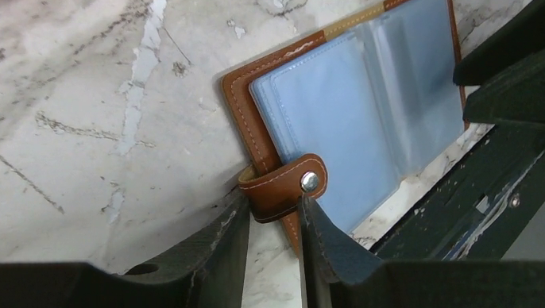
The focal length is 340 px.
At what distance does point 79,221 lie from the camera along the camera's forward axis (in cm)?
12.8

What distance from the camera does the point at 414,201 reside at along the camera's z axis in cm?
22.8

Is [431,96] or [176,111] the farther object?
[431,96]

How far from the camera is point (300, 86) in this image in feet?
0.50

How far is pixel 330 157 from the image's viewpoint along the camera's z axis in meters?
0.17

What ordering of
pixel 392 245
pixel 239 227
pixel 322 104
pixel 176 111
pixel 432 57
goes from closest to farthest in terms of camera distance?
pixel 239 227 → pixel 176 111 → pixel 322 104 → pixel 432 57 → pixel 392 245

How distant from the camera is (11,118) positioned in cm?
11.4

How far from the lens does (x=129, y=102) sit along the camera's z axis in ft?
0.43

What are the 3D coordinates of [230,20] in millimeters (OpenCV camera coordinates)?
(-17, -55, 144)

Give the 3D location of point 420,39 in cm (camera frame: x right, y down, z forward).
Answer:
(8.4, -6.5, 19.0)

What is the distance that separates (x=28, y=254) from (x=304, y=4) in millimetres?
149

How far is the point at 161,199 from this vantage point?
0.14 meters

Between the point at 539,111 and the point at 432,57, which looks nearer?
the point at 539,111

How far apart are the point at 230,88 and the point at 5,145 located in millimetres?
78

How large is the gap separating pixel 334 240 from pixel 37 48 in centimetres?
11.1

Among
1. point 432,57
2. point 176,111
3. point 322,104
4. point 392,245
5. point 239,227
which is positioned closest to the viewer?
point 239,227

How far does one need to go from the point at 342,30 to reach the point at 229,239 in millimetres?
118

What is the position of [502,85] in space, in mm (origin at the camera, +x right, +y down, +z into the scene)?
(108, -32, 155)

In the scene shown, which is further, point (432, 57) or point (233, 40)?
point (432, 57)

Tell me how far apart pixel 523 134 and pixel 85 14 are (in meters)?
0.33

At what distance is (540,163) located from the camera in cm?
31.3

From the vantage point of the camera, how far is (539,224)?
33.6 centimetres

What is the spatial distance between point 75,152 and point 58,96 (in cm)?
2.0
